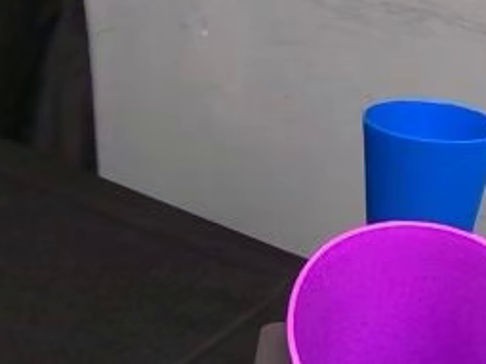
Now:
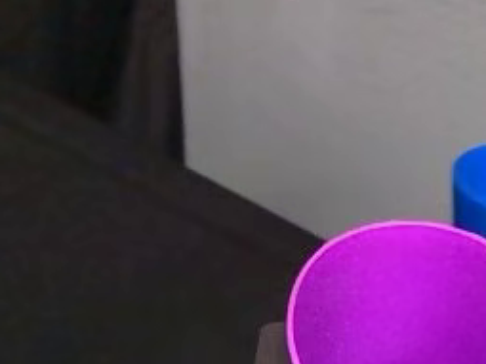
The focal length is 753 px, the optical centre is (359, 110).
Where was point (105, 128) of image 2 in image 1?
[29, 152]
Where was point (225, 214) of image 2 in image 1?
[153, 218]
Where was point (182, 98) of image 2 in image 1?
[95, 138]
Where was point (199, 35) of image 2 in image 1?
[112, 75]
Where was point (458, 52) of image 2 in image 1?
[361, 76]
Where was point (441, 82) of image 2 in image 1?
[347, 105]
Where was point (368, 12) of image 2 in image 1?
[278, 44]
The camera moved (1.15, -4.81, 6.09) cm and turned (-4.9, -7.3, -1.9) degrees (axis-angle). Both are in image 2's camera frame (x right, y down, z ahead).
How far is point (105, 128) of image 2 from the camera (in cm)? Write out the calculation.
In image 1: (29, 152)
Lens distortion: small
Corrected for the turn = (29, 152) rotated by (4.9, 7.3, 1.9) degrees = (138, 78)
Parallax in y = 78 - 128 = -50 px
Pixels from centre = 78 - 110 = -32 px
Depth = (focal length * move down - pixels from centre * move ahead) / parallax = (753 * (-4.81) - (-32) * 6.09) / (-50) = (-3621.93 - (-194.88)) / (-50) = -3427.05 / (-50) = 68.5 cm
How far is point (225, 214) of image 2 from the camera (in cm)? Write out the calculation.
In image 1: (153, 218)
Lens distortion: small
Corrected for the turn = (153, 218) rotated by (4.9, 7.3, 1.9) degrees = (252, 146)
Parallax in y = 146 - 214 = -68 px
Pixels from centre = 146 - 110 = 36 px
Depth = (focal length * move down - pixels from centre * move ahead) / parallax = (753 * (-4.81) - 36 * 6.09) / (-68) = (-3621.93 - 219.24) / (-68) = -3841.17 / (-68) = 56.5 cm
